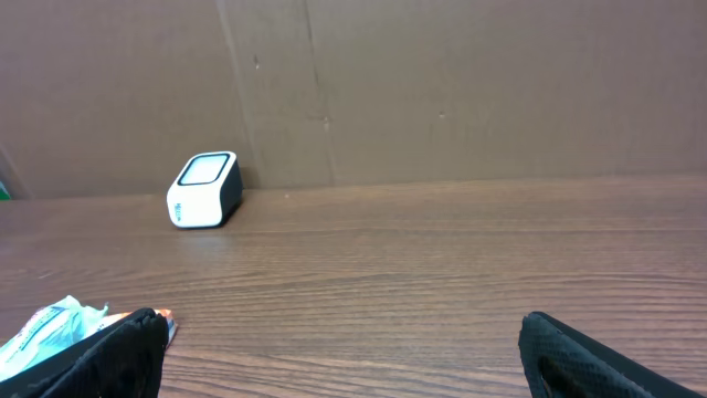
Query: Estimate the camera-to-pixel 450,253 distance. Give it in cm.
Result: 42.7 cm
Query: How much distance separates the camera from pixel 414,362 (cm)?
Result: 29.8 cm
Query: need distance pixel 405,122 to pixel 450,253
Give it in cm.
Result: 24.8 cm
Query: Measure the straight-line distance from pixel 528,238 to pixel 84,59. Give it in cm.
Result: 79.9 cm
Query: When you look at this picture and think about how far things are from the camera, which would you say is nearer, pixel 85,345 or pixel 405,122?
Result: pixel 85,345
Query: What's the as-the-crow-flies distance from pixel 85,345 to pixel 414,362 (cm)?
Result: 27.4 cm
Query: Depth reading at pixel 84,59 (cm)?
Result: 65.2 cm
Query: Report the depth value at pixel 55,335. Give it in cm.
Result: 33.6 cm
